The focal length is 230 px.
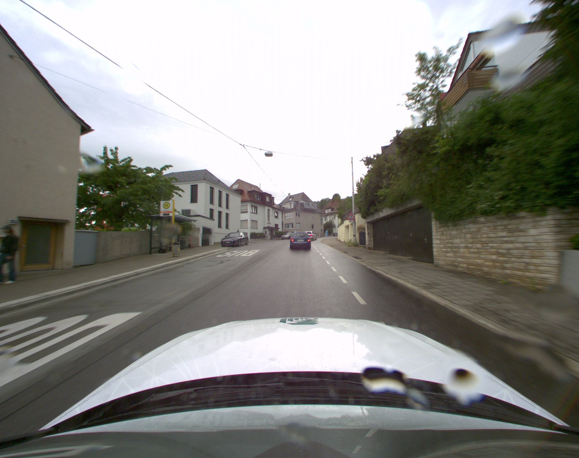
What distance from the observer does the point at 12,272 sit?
7.87 m

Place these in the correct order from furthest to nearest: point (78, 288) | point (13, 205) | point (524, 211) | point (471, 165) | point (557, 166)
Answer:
1. point (13, 205)
2. point (471, 165)
3. point (78, 288)
4. point (524, 211)
5. point (557, 166)

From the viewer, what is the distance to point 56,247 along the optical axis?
11.0 meters

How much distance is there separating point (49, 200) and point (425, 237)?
55.1ft

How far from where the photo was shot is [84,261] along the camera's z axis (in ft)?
39.7

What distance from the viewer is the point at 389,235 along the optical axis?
14.8 meters

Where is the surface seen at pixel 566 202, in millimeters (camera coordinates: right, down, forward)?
(5775, -550, 4726)

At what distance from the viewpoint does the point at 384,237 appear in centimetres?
1581

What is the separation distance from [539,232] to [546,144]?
191cm

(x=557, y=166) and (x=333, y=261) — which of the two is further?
(x=333, y=261)

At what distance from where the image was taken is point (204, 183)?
2973 cm

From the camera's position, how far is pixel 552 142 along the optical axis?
13.9ft

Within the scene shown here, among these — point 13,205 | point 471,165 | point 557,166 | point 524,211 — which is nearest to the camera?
point 557,166

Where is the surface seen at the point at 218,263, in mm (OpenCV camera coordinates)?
(-3446, 1667, 11651)

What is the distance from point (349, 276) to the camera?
7.56 meters

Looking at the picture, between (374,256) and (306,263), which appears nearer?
(306,263)

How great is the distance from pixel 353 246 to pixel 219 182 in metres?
23.7

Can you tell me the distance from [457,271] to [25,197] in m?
16.7

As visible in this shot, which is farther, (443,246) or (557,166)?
(443,246)

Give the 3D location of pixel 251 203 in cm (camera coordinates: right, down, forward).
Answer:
(-744, -512, 4741)

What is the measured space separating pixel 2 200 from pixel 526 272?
17294 mm

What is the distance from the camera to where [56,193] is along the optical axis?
35.6 ft

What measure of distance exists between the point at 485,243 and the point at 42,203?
16.7 m
